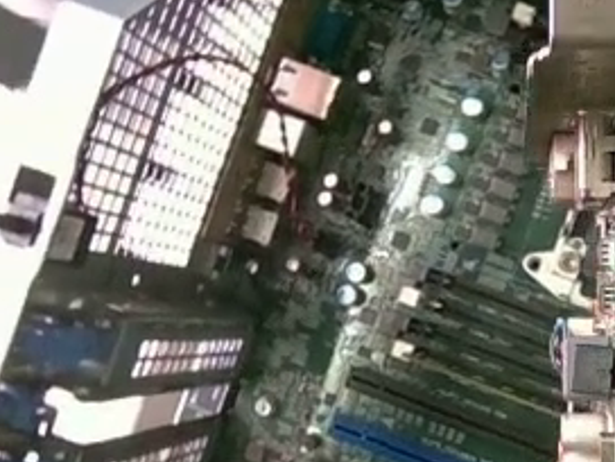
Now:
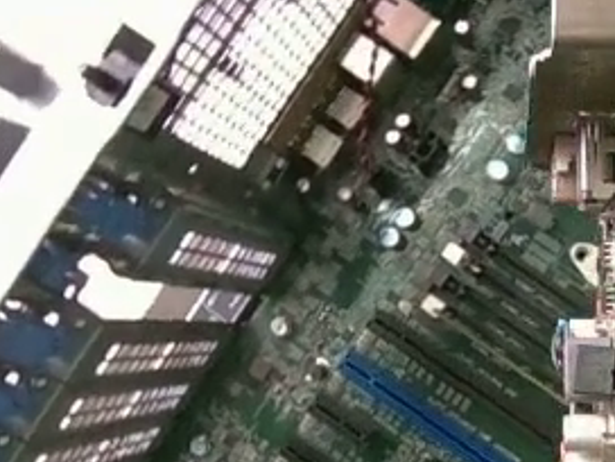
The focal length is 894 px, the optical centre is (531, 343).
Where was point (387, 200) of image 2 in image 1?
[336, 260]
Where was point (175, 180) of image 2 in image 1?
[118, 296]
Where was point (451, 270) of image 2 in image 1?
[411, 312]
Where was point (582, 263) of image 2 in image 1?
[537, 273]
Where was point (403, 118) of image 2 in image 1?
[331, 178]
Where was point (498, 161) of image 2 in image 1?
[431, 196]
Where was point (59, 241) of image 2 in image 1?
[20, 383]
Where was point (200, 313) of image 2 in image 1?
[185, 413]
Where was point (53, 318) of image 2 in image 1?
[32, 457]
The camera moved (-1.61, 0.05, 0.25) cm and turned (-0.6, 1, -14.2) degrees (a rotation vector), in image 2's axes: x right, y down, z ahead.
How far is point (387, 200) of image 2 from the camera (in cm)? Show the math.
Match in image 1: (336, 260)
Lens distortion: small
Without the rotation = (336, 260) rotated by (0.6, -1, 14.2) degrees = (347, 203)
Disparity in x = 347 - 387 = -40 px
Pixels from centre = 347 - 531 = -184 px
Depth = (focal length * move right - pixels from centre * move ahead) / disparity = (894 * (-1.61) - (-184) * 0.25) / (-40) = (-1439.34 - (-46)) / (-40) = -1393.34 / (-40) = 34.8 cm
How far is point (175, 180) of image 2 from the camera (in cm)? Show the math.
Match in image 1: (118, 296)
Lens distortion: small
Without the rotation = (118, 296) rotated by (0.6, -1, 14.2) degrees = (124, 184)
Disparity in x = 124 - 175 = -51 px
Pixels from centre = 124 - 531 = -407 px
Depth = (focal length * move right - pixels from centre * move ahead) / disparity = (894 * (-1.61) - (-407) * 0.25) / (-51) = (-1439.34 - (-101.75)) / (-51) = -1337.59 / (-51) = 26.2 cm
